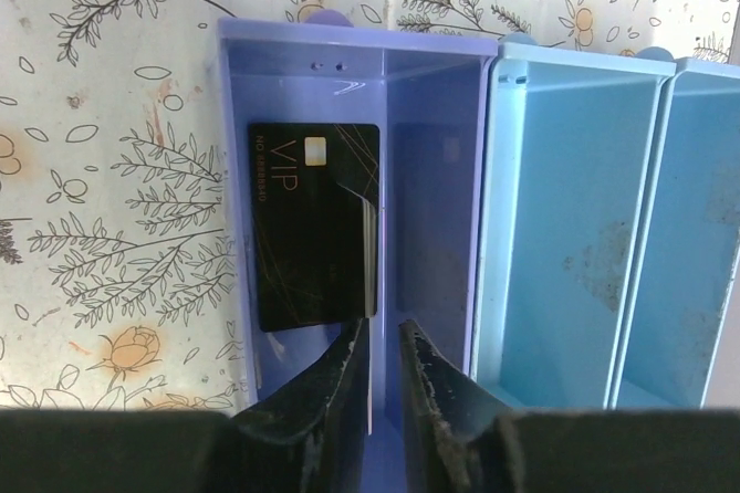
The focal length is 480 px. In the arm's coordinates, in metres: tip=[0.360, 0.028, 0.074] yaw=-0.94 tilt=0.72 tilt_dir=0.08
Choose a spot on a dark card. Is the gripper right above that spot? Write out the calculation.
Dark card: pixel (313, 159)
Going straight down, the gripper lands at: (322, 275)
Gap right in the image: about -0.003 m
Gap up in the image: about 0.049 m
Image right, in the arm's axes = (cos(yaw), sin(yaw)) = (cos(-0.94), sin(-0.94)) = (0.590, -0.808)
Image up, in the arm's axes = (-sin(yaw), cos(yaw)) = (0.808, 0.590)
Move = gap right * image right + gap up * image up = -0.003 * (0.590, -0.808) + 0.049 * (0.808, 0.590) = (0.038, 0.031) m
New position = tip + move = (0.360, 0.028) + (0.038, 0.031) = (0.398, 0.059) m
Length of the move = sqrt(0.038^2 + 0.031^2) = 0.049 m
Lined up (within 0.02 m)? 0.049 >= 0.02, so no
